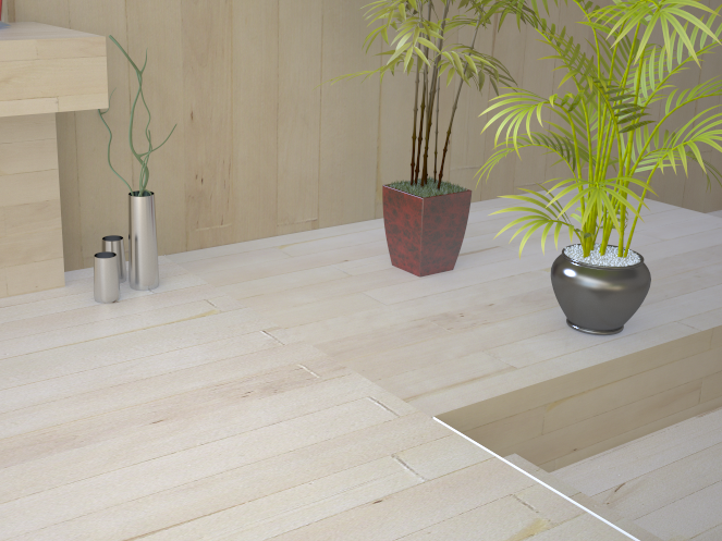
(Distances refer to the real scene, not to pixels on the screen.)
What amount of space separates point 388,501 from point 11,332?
4.00ft

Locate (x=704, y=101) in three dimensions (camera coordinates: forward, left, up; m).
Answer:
(4.73, -1.63, 0.81)

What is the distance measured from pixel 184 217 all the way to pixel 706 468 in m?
1.73

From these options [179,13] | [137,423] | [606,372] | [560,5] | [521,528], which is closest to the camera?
[521,528]

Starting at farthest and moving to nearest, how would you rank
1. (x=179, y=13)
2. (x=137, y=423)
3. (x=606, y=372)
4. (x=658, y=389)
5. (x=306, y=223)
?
(x=306, y=223) → (x=179, y=13) → (x=658, y=389) → (x=606, y=372) → (x=137, y=423)

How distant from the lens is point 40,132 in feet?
8.77

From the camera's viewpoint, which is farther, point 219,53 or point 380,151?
point 380,151

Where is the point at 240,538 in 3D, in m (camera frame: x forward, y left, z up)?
(1.69, 0.21, -0.47)

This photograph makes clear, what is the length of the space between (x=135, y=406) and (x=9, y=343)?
1.69ft

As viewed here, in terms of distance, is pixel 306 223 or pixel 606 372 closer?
pixel 606 372

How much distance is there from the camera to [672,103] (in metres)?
4.59

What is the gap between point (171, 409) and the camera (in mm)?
2132

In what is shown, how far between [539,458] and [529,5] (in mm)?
2099

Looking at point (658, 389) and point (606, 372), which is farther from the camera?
point (658, 389)

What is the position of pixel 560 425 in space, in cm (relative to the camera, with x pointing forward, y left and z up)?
(245, -49, -38)

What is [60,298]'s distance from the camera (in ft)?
9.04

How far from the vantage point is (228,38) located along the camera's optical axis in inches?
122

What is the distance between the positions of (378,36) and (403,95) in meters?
0.26

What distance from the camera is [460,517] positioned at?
1789mm

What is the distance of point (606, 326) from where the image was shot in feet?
8.60

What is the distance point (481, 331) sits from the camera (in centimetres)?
265

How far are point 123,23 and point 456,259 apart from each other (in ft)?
4.20

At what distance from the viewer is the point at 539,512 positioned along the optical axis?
5.97ft
